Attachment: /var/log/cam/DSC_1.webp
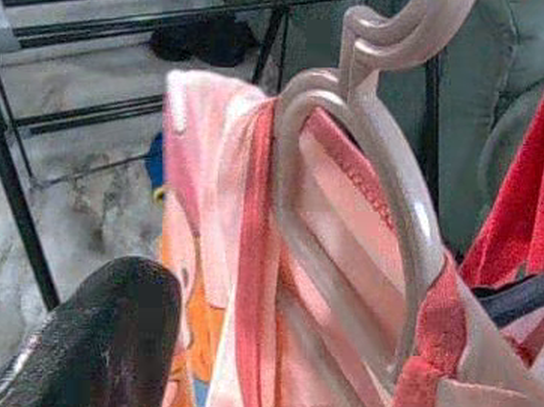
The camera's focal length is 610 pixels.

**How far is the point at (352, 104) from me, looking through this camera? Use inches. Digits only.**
5.6

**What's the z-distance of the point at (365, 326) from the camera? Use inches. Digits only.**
6.7

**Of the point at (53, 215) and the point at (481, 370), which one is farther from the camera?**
point at (53, 215)

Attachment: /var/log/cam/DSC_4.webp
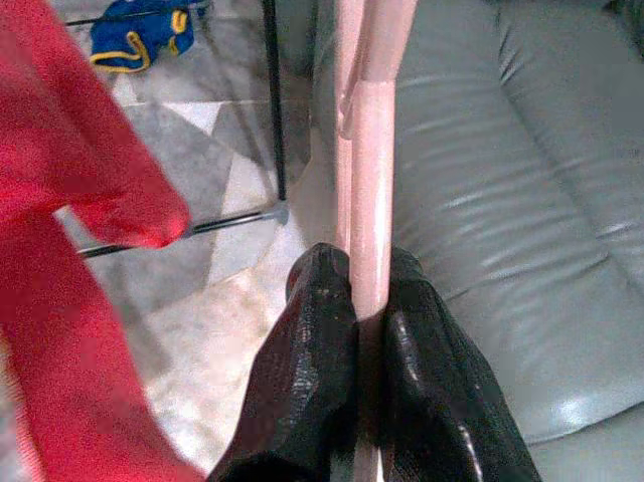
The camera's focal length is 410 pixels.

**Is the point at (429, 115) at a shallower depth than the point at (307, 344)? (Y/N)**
N.

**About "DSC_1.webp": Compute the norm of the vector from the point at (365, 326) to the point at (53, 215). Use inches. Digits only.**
37.1

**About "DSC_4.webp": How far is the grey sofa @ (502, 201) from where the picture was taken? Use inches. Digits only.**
18.4

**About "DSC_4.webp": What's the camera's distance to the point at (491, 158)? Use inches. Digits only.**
19.3

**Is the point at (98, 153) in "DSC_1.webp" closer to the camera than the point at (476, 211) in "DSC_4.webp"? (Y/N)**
N.

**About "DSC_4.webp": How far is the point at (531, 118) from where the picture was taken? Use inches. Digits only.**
21.1

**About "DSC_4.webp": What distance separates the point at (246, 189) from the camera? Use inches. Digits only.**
35.2

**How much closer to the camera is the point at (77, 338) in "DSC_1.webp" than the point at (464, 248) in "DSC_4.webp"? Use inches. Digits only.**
14.9

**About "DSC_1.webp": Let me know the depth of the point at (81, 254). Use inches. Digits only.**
38.7

